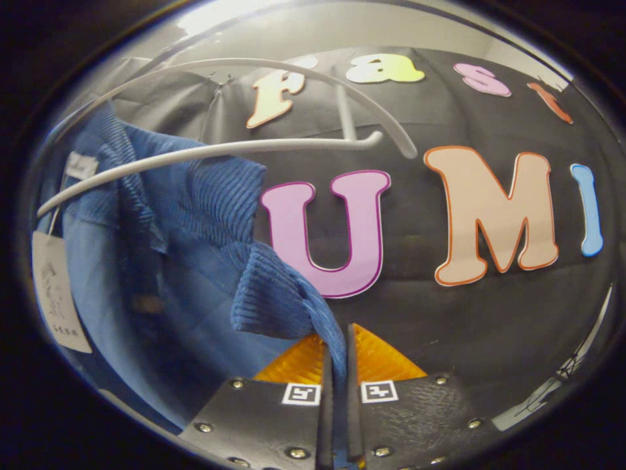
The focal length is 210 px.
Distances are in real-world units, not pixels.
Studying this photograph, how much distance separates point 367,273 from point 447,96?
53.4 centimetres

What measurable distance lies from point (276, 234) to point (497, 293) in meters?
0.483

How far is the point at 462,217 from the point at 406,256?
0.431 feet

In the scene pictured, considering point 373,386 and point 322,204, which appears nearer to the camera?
point 373,386

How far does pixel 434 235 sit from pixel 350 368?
0.319m

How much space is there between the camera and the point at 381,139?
1.233 ft

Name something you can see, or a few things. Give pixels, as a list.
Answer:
- pale thin hanger (211,151)

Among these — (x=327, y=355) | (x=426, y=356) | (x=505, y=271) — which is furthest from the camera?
(x=426, y=356)

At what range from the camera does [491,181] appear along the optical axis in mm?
268

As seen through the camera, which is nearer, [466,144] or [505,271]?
[505,271]

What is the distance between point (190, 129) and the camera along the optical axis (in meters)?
0.656

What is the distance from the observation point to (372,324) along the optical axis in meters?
0.347

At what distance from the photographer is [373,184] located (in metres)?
0.369

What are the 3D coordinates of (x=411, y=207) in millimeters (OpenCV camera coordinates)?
(175, -56, 341)

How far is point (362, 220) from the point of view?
0.378 metres

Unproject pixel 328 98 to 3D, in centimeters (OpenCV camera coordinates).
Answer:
(2.8, -40.8, 43.6)

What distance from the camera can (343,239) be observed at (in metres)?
0.395

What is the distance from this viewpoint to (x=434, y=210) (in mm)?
322
